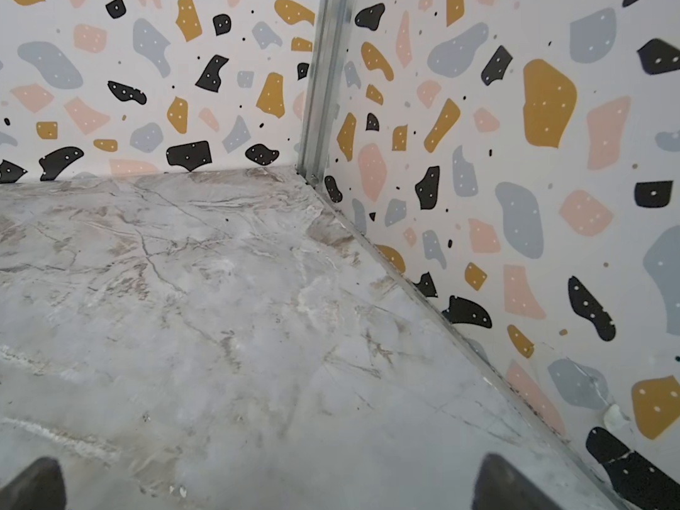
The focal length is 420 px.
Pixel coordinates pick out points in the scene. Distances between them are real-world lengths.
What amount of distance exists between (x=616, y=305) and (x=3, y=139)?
561 millimetres

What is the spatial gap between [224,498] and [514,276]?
0.275 m

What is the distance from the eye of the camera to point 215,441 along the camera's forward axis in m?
0.229

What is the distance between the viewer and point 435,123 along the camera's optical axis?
42.2cm

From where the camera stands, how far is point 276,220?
430 millimetres

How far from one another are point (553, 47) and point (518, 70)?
1.11 inches

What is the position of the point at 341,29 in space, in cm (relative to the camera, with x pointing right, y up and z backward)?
(-0.1, 25.2, -50.4)

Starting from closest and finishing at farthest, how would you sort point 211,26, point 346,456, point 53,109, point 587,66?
point 346,456 → point 587,66 → point 53,109 → point 211,26

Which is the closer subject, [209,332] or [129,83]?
[209,332]

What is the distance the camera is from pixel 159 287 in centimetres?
31.3

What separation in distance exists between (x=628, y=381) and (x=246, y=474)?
0.830 ft

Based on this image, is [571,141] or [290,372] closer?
[290,372]

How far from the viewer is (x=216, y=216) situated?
41.3cm

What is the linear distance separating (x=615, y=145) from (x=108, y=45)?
0.453 meters

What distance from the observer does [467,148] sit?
1.297 ft

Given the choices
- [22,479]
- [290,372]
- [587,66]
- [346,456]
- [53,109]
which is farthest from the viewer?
[53,109]

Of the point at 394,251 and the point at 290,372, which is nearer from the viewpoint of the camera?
the point at 290,372

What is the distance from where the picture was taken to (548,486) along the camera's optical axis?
260 mm

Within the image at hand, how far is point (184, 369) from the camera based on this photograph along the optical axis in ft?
0.853

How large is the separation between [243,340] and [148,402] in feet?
0.246

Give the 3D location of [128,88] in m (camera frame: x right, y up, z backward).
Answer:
(-0.238, 0.175, -0.437)

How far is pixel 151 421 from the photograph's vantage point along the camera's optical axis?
8.95 inches

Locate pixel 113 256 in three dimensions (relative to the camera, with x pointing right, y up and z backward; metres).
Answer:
(-0.192, -0.001, -0.331)
